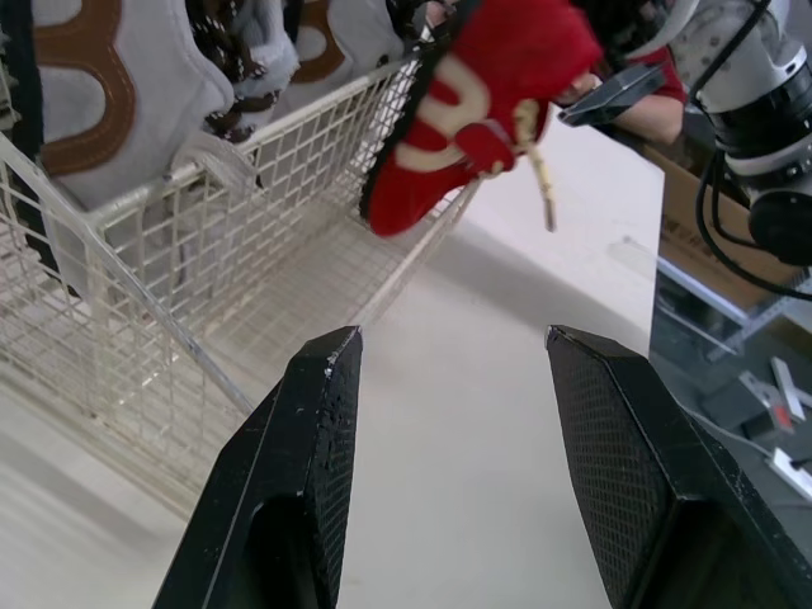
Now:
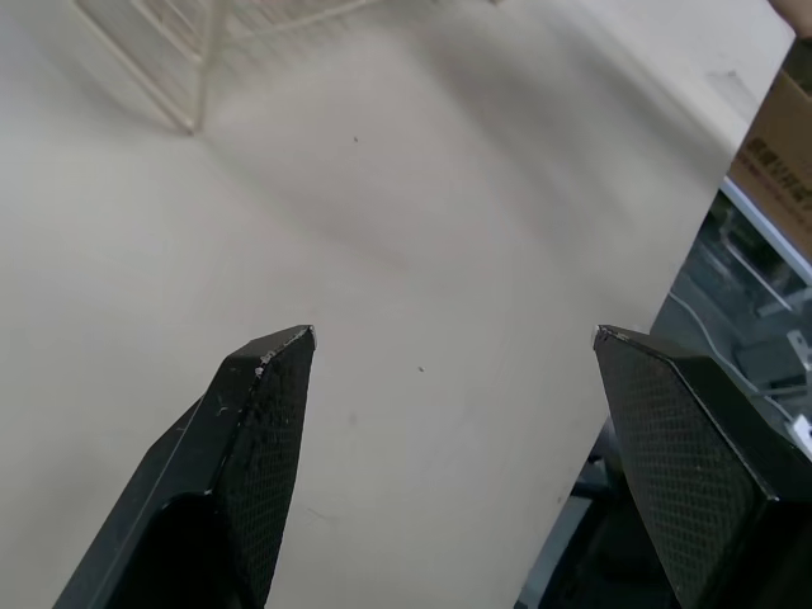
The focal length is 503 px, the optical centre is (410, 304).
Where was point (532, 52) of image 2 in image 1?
[466, 305]
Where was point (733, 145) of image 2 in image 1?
[647, 312]
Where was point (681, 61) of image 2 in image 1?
[585, 247]
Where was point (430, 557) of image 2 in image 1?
out of view
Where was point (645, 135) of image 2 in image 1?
hidden
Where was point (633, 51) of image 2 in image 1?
[545, 258]
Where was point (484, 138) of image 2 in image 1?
[450, 422]
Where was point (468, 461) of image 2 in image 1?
out of view
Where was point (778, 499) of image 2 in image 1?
on the gripper
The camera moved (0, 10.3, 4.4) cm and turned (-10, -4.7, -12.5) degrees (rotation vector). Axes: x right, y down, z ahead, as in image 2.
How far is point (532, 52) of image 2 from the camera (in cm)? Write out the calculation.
Same point in image 1: (466, 305)
Lens distortion: small
Without the rotation = (466, 305) rotated by (10, 4.7, 12.5) degrees = (517, 234)
Disparity in y = 234 − 52 = 182 px
Pixels from centre = 234 − 304 = -70 px
Depth = (focal length × move down − pixels from centre × move ahead) ÷ disparity = (503 × 10.3 − (-70) × 4.4) ÷ 182 = (5180.9 − (-308)) ÷ 182 = 5488.9 ÷ 182 = 30.2 cm
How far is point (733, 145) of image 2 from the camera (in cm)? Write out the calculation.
Same point in image 1: (647, 312)
Lens distortion: small
Without the rotation = (647, 312) rotated by (10, 4.7, 12.5) degrees = (702, 281)
Disparity in y = 281 − 145 = 136 px
Pixels from centre = 281 − 304 = -23 px
Depth = (focal length × move down − pixels from centre × move ahead) ÷ disparity = (503 × 10.3 − (-23) × 4.4) ÷ 136 = (5180.9 − (-101.2)) ÷ 136 = 5282.1 ÷ 136 = 38.8 cm
